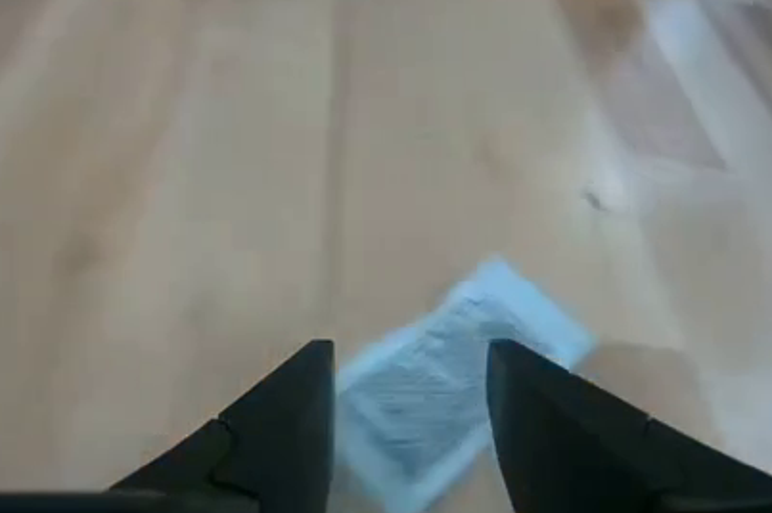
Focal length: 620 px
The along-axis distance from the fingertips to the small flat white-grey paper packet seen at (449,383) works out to 1.9 centimetres.
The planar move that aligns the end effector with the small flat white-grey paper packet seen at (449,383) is 0.9 centimetres right and 1.3 centimetres down.
